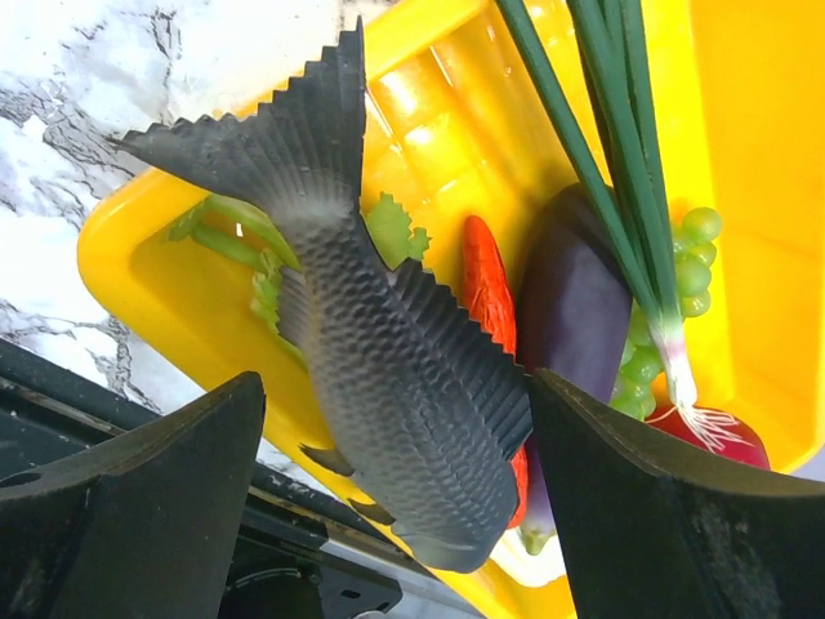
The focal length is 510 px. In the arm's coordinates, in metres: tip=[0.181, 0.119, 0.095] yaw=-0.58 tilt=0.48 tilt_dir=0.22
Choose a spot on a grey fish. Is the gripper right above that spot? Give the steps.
Grey fish: pixel (387, 350)
Where the gripper would land: (395, 379)
Gap right in the image ≈ -0.002 m
Gap up in the image ≈ 0.012 m
Image right, in the arm's axes = (cos(yaw), sin(yaw)) = (cos(-0.58), sin(-0.58)) = (0.836, -0.548)
Image up, in the arm's axes = (-sin(yaw), cos(yaw)) = (0.548, 0.836)
Move = gap right · image right + gap up · image up = -0.002 · (0.836, -0.548) + 0.012 · (0.548, 0.836) = (0.005, 0.011) m
Goal = tip + move = (0.181, 0.119) + (0.005, 0.011) = (0.186, 0.130) m
Distance to move = √(0.005² + 0.011²) = 0.012 m
Lined up (within 0.02 m)? 0.012 < 0.02, so yes
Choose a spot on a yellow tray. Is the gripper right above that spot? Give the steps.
Yellow tray: pixel (142, 250)
Where the gripper would land: (395, 379)
Gap right in the image ≈ -0.059 m
Gap up in the image ≈ 0.041 m
Image right, in the arm's axes = (cos(yaw), sin(yaw)) = (cos(-0.58), sin(-0.58)) = (0.836, -0.548)
Image up, in the arm's axes = (-sin(yaw), cos(yaw)) = (0.548, 0.836)
Move = gap right · image right + gap up · image up = -0.059 · (0.836, -0.548) + 0.041 · (0.548, 0.836) = (-0.027, 0.067) m
Goal = tip + move = (0.181, 0.119) + (-0.027, 0.067) = (0.154, 0.186) m
Distance to move = √((-0.027)² + 0.067²) = 0.072 m
Lined up (within 0.02 m)? 0.072 ≥ 0.02, so no
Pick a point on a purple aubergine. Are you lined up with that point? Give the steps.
Purple aubergine: pixel (582, 297)
Where the gripper would land: (395, 379)
Gap right in the image ≈ 0.095 m
Gap up in the image ≈ -0.010 m, ignoring height (the point only appears above the landing spot because of the viewpoint)
Image right, in the arm's axes = (cos(yaw), sin(yaw)) = (cos(-0.58), sin(-0.58)) = (0.836, -0.548)
Image up, in the arm's axes = (-sin(yaw), cos(yaw)) = (0.548, 0.836)
Move = gap right · image right + gap up · image up = 0.095 · (0.836, -0.548) + (-0.010) · (0.548, 0.836) = (0.074, -0.060) m
Goal = tip + move = (0.181, 0.119) + (0.074, -0.060) = (0.255, 0.059) m
Distance to move = √(0.074² + (-0.060)²) = 0.095 m
Lined up (within 0.02 m)? 0.095 ≥ 0.02, so no
